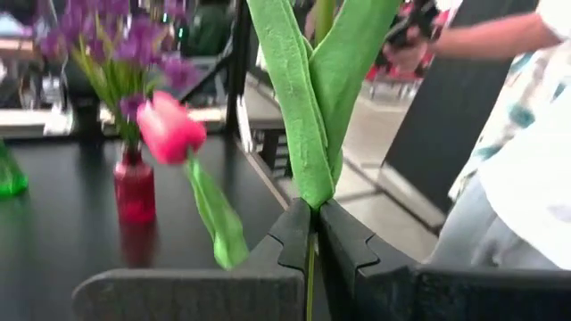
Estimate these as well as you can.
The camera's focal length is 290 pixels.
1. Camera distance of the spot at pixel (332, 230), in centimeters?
The depth is 7.8 cm.
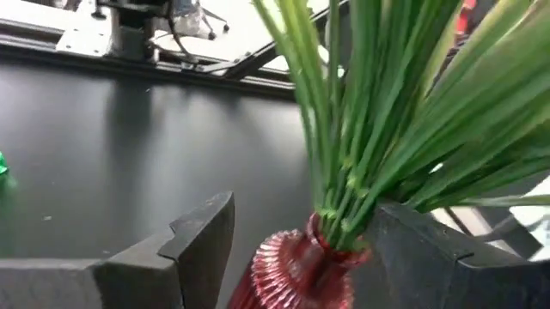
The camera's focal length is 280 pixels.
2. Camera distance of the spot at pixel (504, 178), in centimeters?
The depth is 8.9 cm.
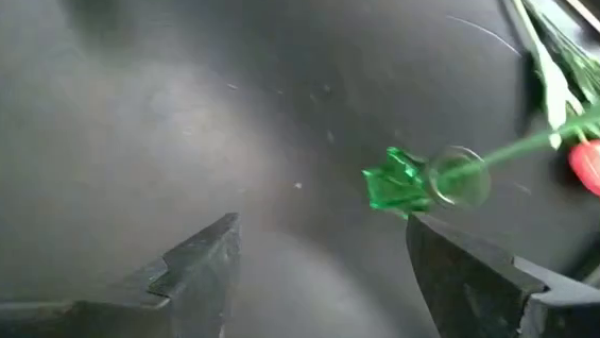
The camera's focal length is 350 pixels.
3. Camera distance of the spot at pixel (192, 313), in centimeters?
The depth is 6.6 cm.
